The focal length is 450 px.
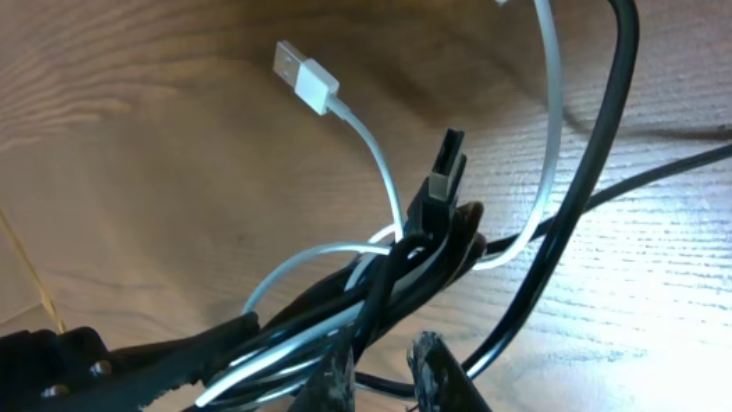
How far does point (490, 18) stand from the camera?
0.638 ft

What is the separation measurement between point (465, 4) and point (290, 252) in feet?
0.693

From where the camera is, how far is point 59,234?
0.609 metres

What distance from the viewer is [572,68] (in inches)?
7.22

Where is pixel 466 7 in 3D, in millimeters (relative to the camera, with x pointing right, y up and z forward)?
(44, 87, 198)

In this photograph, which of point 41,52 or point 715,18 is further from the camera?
point 41,52

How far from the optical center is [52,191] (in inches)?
22.15

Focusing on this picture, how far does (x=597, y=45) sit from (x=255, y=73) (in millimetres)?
195

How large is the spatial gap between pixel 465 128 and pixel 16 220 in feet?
2.477

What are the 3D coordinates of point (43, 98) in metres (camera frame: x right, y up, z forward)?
(-0.332, 0.111, 0.472)

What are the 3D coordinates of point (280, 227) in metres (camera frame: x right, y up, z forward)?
(-0.063, -0.016, 0.334)

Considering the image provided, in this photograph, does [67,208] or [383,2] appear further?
[67,208]

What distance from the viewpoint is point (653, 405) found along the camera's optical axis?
0.219 m

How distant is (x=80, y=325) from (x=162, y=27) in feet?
1.977

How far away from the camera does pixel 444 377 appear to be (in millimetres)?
74

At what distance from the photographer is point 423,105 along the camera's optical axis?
228 mm

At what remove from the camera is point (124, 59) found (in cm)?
36.0

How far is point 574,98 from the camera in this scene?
0.614ft

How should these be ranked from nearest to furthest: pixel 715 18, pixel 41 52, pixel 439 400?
pixel 439 400
pixel 715 18
pixel 41 52

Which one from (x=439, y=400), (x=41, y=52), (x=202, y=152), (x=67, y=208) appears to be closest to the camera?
(x=439, y=400)

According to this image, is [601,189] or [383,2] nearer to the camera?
[601,189]

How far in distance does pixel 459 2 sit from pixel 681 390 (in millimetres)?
209

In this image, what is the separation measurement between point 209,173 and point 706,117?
0.315 metres
